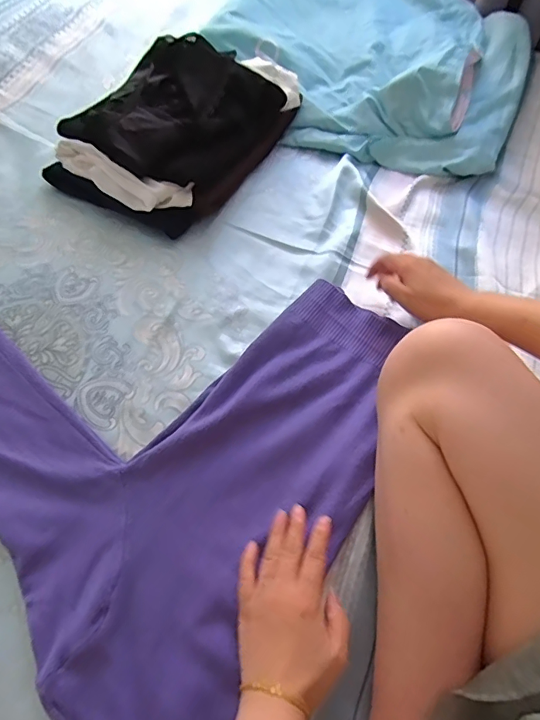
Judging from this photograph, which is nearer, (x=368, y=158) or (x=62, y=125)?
(x=62, y=125)

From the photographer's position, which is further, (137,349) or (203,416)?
(137,349)

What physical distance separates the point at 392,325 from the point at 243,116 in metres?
0.392

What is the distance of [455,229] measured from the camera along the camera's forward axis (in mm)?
676

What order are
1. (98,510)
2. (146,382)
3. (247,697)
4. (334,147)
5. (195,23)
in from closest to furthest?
(247,697) → (98,510) → (146,382) → (334,147) → (195,23)

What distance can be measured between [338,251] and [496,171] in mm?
309

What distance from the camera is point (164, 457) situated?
0.476 meters

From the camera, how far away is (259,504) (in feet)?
1.546

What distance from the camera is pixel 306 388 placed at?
527mm

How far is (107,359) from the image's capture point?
1.814 feet

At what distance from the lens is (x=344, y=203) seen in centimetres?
69.5

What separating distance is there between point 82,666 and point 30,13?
3.842 ft

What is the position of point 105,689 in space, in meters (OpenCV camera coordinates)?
(-0.137, 0.275, 0.389)

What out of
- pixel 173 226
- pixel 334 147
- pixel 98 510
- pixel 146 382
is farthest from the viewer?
pixel 334 147

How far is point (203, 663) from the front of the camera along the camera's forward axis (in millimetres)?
409

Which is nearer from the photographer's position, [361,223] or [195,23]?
[361,223]

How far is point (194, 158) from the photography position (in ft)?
2.145

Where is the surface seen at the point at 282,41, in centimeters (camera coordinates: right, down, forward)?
(2.3, -57.7, 84.5)

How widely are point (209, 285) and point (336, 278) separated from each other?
171 mm

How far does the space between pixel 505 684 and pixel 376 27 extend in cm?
100.8

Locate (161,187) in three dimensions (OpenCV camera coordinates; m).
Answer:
(-0.146, -0.233, 0.628)

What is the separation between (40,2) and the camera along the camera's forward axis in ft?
3.213

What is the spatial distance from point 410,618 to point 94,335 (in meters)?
0.449
